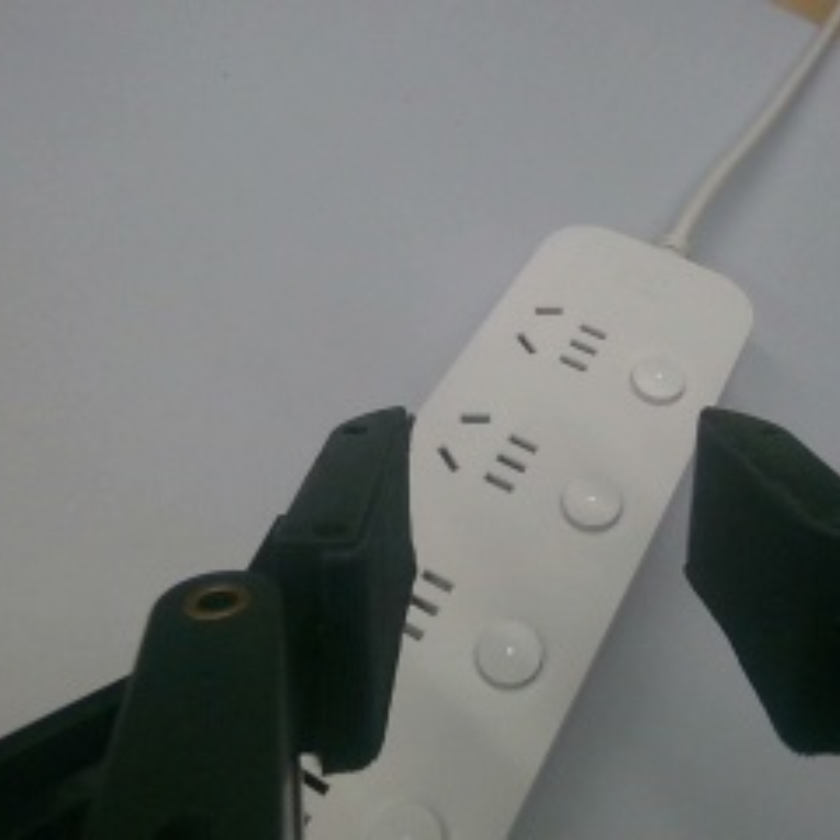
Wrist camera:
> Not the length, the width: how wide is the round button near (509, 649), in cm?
1.4 centimeters
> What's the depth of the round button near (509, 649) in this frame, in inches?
6.5 inches
